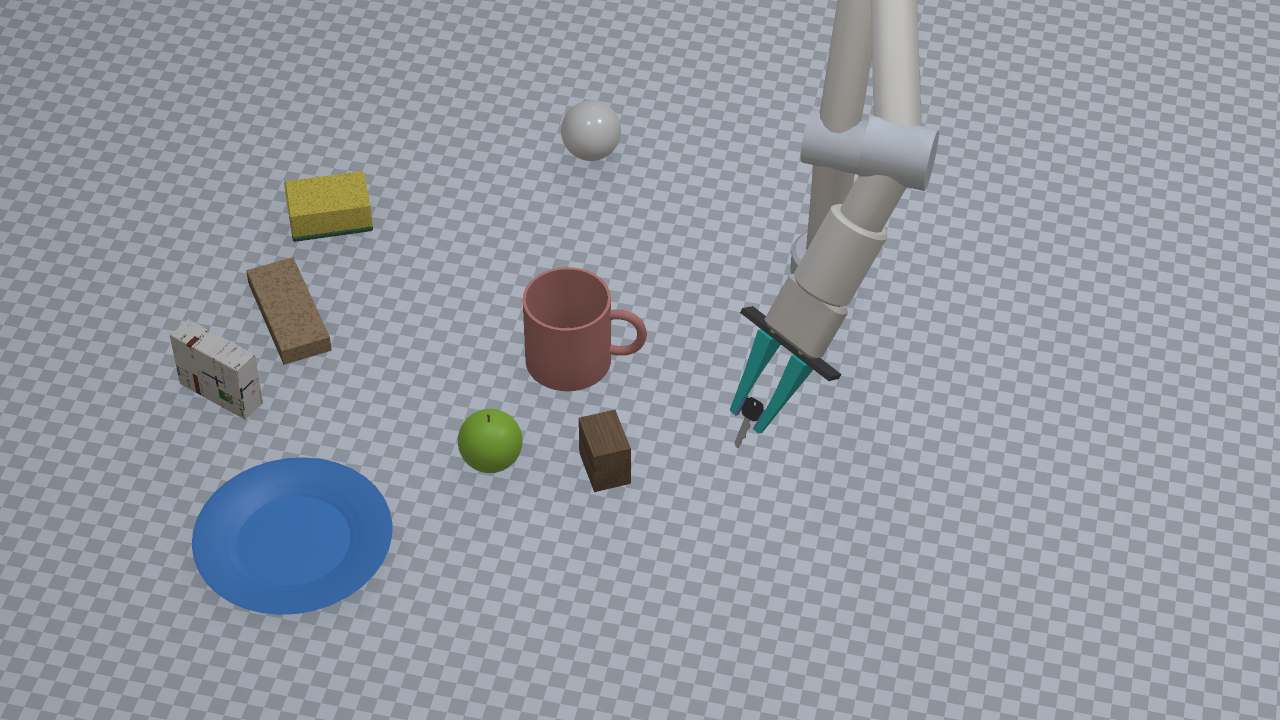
How much distance separates the camera from the ball at (591,130)?
(1) 8 ft (2) 17 ft (3) 35 ft

(1)

How much distance separates the camera from the key at (750,415)?
(1) 7 ft (2) 4 ft

(1)

How much distance separates the camera from the spot at pixel (816,191)?
(1) 8 ft (2) 16 ft

(1)

